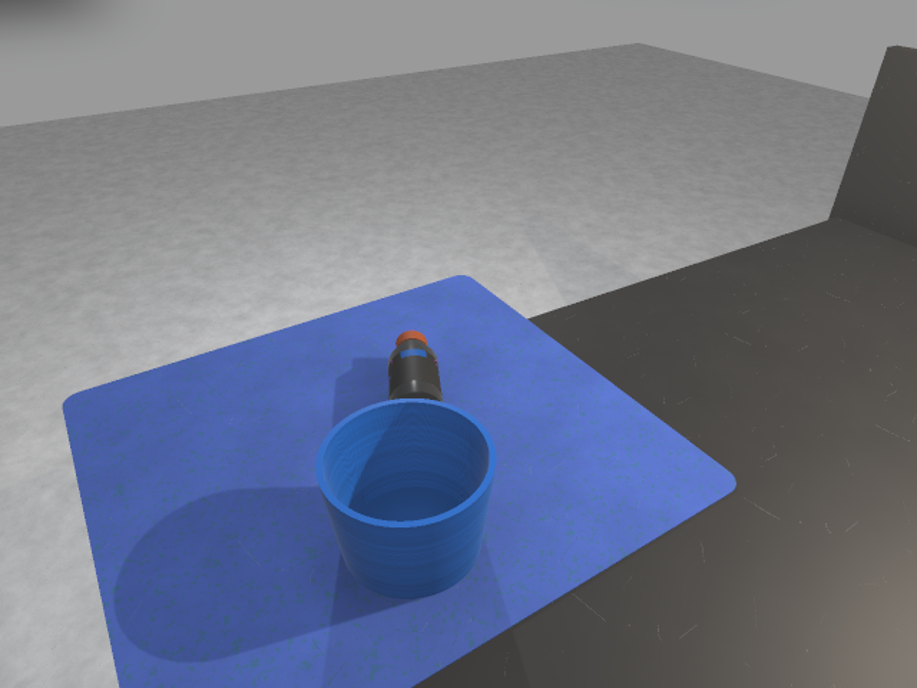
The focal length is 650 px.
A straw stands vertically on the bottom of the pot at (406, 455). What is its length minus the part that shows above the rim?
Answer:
7.8cm
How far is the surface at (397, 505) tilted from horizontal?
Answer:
0°
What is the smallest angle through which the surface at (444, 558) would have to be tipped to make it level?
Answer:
84°
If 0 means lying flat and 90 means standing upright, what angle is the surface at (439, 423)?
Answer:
85°
